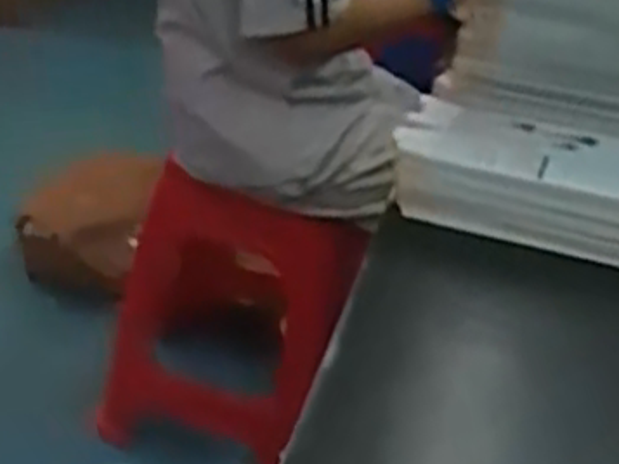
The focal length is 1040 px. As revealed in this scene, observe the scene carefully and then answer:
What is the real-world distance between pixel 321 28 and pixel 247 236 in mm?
399

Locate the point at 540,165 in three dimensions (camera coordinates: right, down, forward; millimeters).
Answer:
(165, -48, 748)

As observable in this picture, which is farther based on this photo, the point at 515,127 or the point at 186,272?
the point at 186,272

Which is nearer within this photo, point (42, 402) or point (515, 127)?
point (515, 127)

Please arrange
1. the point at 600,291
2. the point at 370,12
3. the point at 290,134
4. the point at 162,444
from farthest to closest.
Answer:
the point at 162,444 → the point at 290,134 → the point at 370,12 → the point at 600,291

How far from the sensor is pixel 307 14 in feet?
3.699

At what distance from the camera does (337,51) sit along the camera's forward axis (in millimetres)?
1152

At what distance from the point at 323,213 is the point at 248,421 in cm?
33.1

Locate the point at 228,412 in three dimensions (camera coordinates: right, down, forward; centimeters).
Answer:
(-11.1, 24.7, 141.3)

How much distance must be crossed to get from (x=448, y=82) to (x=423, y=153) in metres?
0.119

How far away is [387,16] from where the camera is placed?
1120 millimetres

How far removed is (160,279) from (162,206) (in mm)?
157

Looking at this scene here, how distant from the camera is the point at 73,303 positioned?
1702mm

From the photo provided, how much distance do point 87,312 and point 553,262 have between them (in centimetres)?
109.4

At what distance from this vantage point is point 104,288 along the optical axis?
1.760 metres

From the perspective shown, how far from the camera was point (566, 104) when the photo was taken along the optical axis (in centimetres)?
79.6

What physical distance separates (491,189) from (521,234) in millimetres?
42

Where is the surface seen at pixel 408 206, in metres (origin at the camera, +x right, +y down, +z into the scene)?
(0.072, -0.018, 0.758)

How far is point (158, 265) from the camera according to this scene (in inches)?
60.10

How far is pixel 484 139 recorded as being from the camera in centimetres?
76.3

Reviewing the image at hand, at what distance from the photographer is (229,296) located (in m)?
1.505

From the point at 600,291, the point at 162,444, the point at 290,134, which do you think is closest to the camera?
the point at 600,291

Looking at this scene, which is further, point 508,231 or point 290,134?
point 290,134
